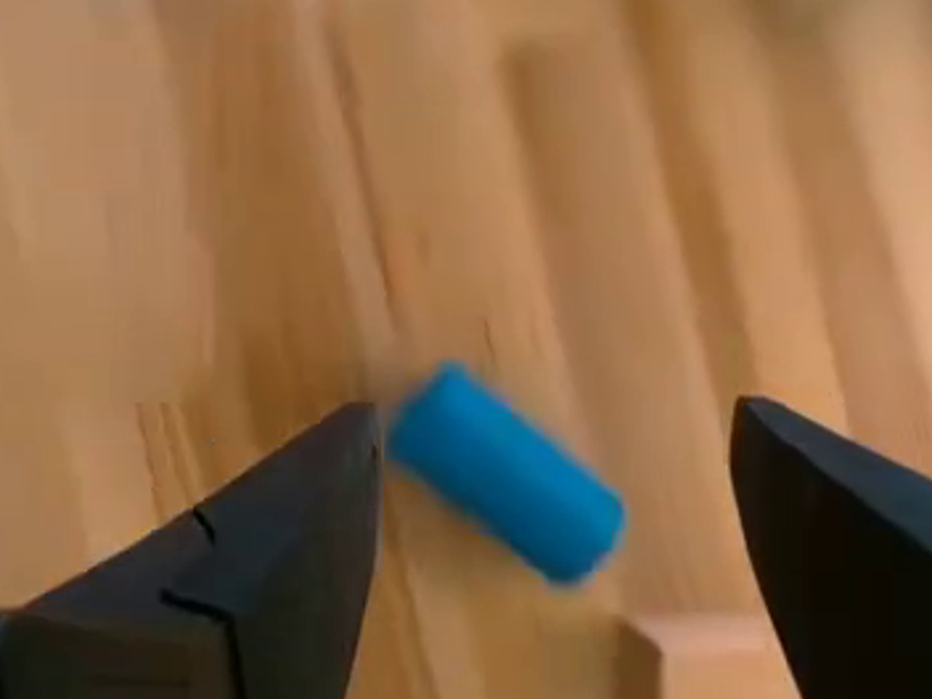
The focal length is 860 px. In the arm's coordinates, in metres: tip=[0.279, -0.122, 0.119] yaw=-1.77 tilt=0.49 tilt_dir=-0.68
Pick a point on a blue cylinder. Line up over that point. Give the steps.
Blue cylinder: at (464, 443)
Going straight down, the gripper lands at: (415, 392)
Error right in the image ≈ 0.013 m
Error up in the image ≈ -0.013 m
Image right, in the arm's axes = (cos(yaw), sin(yaw)) = (cos(-1.77), sin(-1.77)) = (-0.198, -0.980)
Image up, in the arm's axes = (-sin(yaw), cos(yaw)) = (0.980, -0.198)
Move = error right × image right + error up × image up = 0.013 × (-0.198, -0.980) + (-0.013) × (0.980, -0.198) = (-0.015, -0.010) m
New position = tip + move = (0.279, -0.122) + (-0.015, -0.010) = (0.264, -0.132) m
Length of the move = √((-0.015)² + (-0.010)²) = 0.018 m
Lined up already (within 0.02 m)? 0.018 < 0.02, so yes
